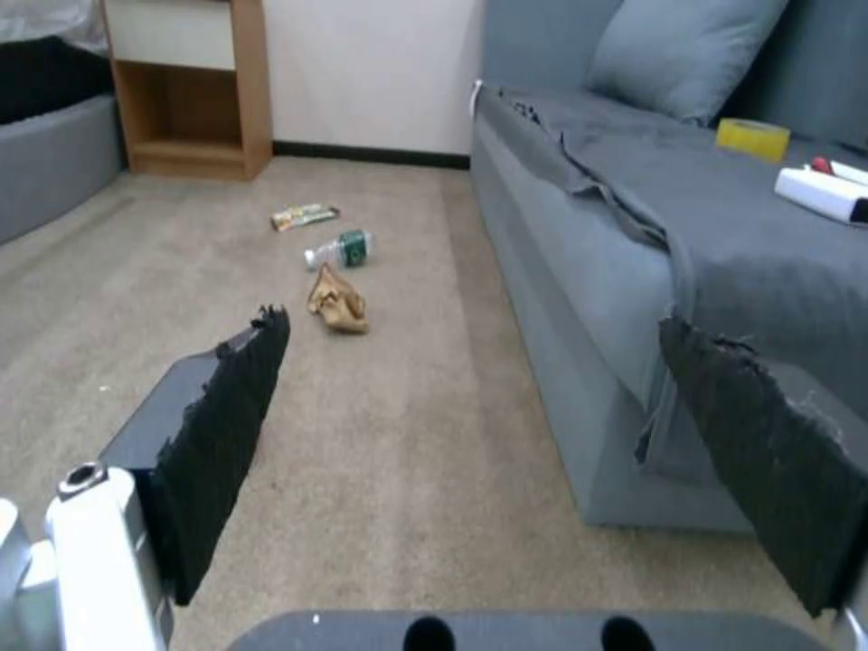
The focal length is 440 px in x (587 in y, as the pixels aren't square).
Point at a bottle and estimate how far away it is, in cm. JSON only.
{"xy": [351, 247], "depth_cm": 109.0}
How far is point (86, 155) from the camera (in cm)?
126.6
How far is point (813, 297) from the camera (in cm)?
41.9
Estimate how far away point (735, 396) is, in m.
0.092
